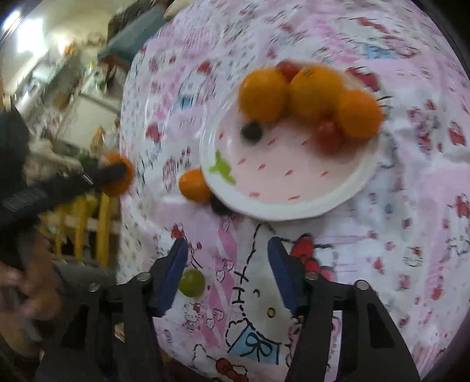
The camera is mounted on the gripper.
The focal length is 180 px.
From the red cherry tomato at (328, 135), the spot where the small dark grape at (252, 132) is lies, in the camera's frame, 6.1 cm left, 1.8 cm up and 5.5 cm forward.
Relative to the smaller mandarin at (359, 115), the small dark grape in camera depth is farther.
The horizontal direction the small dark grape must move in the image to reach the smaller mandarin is right.
